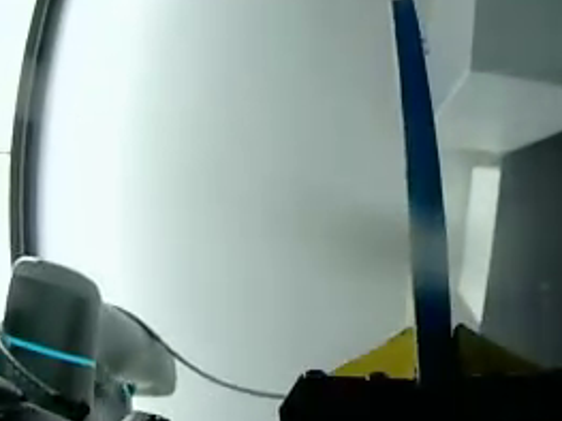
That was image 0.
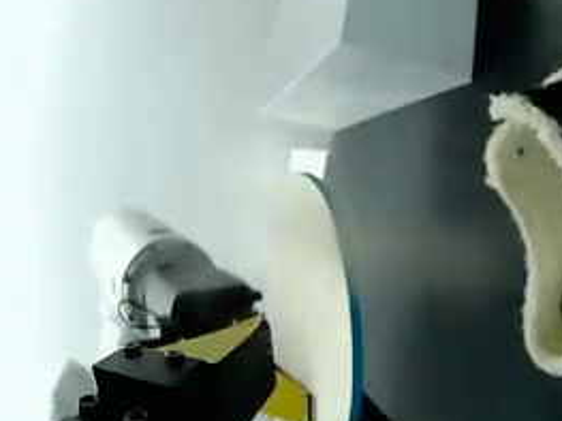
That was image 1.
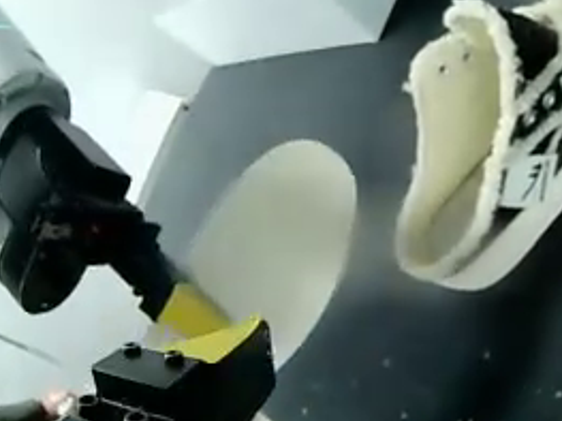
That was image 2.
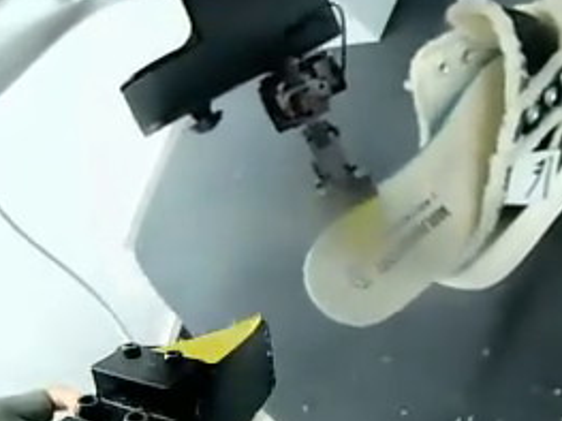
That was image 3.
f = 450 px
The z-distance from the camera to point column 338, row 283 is 0.25 m.
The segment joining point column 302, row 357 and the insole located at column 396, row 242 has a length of 0.20 m.
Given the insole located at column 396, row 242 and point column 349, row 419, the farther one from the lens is point column 349, row 419.
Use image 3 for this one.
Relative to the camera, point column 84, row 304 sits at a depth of 1.63 m.
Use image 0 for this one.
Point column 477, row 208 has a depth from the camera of 1.35 m.
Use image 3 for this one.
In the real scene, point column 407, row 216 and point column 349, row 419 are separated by 0.20 m, point to point.
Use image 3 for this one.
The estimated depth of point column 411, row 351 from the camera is 0.31 m.
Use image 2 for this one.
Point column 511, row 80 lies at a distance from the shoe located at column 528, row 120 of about 0.03 m.
